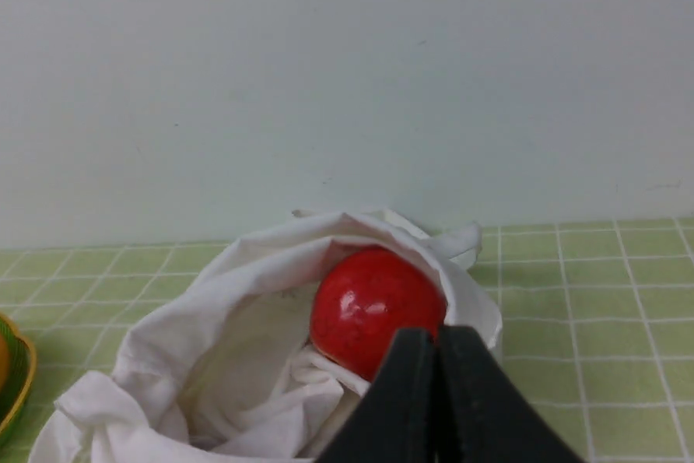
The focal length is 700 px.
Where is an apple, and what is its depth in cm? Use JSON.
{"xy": [366, 308], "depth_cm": 40.8}
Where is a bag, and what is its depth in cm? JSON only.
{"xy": [211, 355], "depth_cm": 42.3}
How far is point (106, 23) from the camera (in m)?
0.59
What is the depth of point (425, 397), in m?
0.09
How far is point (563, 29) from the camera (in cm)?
55.2
